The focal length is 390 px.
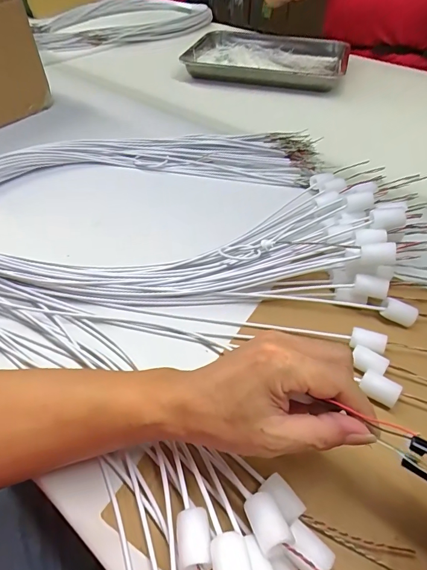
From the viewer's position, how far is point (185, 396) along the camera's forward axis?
0.865 ft

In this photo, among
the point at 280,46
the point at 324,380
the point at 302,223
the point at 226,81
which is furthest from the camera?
the point at 280,46

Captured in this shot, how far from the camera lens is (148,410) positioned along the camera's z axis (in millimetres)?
268

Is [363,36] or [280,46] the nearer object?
[280,46]

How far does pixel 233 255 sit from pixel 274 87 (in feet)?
1.978

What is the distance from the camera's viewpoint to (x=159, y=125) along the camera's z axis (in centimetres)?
87.4

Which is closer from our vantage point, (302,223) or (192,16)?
(302,223)

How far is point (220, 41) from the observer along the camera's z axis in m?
1.095

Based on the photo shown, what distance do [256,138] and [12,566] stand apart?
66.2cm

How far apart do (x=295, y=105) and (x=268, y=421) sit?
2.811 ft

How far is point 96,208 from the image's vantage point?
675 mm

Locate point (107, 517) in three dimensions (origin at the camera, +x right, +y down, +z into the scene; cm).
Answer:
(-8.0, 17.6, 29.6)

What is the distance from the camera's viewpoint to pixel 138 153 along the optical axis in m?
0.656

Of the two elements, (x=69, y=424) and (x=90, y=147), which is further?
(x=90, y=147)

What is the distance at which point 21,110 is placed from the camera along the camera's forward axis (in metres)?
0.818

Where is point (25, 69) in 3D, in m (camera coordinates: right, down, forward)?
(-0.346, -0.396, 0.722)

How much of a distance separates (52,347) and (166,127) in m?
0.624

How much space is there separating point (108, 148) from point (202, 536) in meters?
0.584

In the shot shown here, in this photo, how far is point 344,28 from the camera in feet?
3.918

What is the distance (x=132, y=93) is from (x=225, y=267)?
647mm

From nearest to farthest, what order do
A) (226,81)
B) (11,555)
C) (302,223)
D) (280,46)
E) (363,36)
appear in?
1. (11,555)
2. (302,223)
3. (226,81)
4. (280,46)
5. (363,36)

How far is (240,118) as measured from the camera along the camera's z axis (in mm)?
933

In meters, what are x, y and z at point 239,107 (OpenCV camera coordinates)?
(0.061, -0.414, 0.914)
